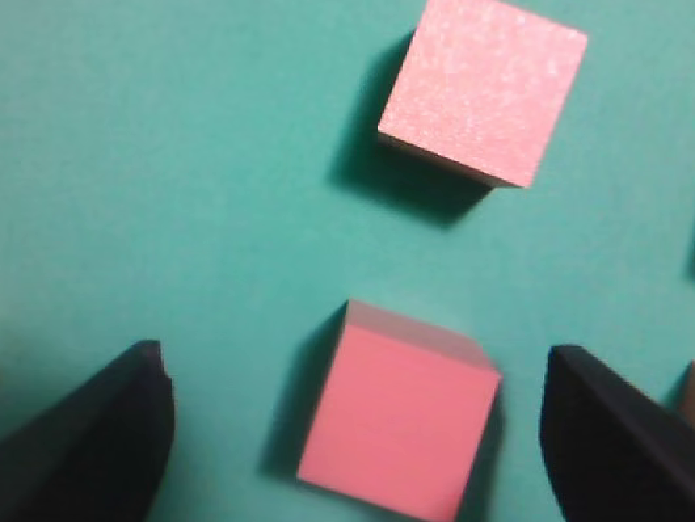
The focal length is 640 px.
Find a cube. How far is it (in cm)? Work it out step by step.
Position in the image: (411, 387)
Opposite edges: (324, 389), (479, 439)
Apparent size = sqrt((479 - 324)^2 + (439 - 389)^2) = 163 px
Physical size: about 3.0 cm
Distance from the camera = focal length * physical size / apparent size = 640 * 3.0 / 163 = 11.8 cm
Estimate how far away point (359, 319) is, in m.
0.129
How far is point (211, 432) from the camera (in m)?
0.152
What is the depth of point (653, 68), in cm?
15.1
